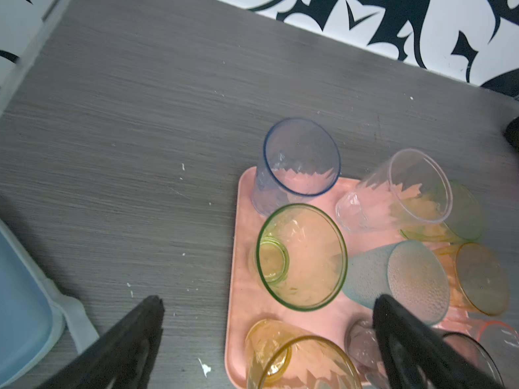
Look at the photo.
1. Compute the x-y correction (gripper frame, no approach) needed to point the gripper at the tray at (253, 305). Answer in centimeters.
Left: 1.6 centimetres / down: 18.0 centimetres
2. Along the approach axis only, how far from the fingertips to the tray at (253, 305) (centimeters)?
Approximately 13.2 centimetres
